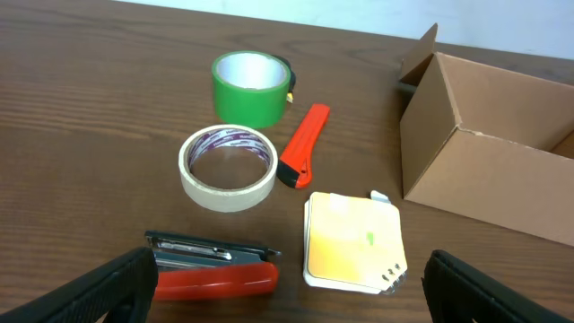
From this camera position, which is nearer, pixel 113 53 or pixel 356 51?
pixel 113 53

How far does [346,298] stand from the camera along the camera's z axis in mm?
236

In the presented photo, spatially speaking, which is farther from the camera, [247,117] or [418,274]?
[247,117]

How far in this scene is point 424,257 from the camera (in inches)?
10.72

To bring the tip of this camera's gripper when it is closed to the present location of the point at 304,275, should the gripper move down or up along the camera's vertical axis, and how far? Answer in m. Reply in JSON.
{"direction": "down", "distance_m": 0.059}

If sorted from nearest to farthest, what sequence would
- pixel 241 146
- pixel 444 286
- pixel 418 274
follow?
1. pixel 444 286
2. pixel 418 274
3. pixel 241 146

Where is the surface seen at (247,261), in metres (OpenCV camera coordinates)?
(-0.032, 0.079, 0.230)

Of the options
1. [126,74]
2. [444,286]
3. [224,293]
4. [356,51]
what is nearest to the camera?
[444,286]

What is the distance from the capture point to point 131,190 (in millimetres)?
279

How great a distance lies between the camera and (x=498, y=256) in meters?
0.282

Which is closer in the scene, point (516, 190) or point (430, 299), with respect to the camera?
point (430, 299)

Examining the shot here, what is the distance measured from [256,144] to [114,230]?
0.506 ft

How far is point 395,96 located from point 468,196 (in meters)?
0.217

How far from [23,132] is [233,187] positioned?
0.762 ft

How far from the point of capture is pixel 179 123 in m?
0.342

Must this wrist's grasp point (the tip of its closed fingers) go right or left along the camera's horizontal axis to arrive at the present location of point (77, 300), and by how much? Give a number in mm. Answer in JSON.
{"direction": "left", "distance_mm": 45}

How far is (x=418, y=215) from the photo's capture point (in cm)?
30.7

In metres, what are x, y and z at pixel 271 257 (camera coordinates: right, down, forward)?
(-0.015, 0.084, 0.252)

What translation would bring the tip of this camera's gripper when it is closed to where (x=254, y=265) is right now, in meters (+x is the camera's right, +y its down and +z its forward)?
(-0.026, 0.046, 0.129)

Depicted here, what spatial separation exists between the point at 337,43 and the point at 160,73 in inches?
12.40

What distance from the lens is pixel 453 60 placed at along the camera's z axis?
321 millimetres

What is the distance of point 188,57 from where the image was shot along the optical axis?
1.411 ft

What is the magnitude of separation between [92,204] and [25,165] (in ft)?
0.274

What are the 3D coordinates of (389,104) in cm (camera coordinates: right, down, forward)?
(15.1, -8.5, 43.6)

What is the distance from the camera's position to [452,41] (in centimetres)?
62.1

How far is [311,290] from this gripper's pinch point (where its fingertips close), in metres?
0.160

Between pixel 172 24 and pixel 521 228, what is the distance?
56.4 centimetres
